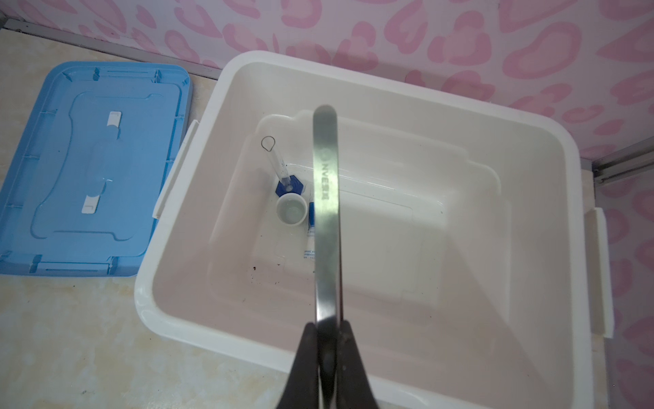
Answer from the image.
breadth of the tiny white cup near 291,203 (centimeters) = 4.4
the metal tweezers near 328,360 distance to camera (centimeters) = 8.1
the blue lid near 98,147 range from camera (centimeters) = 37.0
